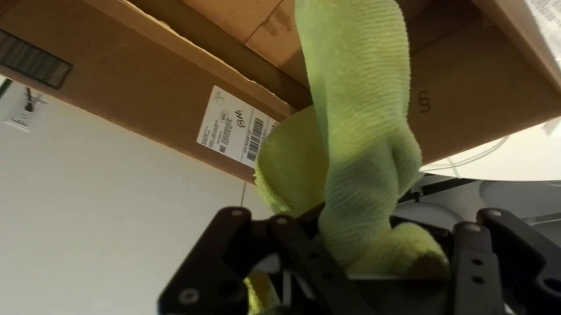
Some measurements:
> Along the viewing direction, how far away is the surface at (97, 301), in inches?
51.9 inches
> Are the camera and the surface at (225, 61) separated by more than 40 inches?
No
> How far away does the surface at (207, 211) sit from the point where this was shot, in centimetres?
173.4 centimetres
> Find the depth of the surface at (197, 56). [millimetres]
474 millimetres
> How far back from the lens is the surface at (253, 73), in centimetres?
55.0 centimetres
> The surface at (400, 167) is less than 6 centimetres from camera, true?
No
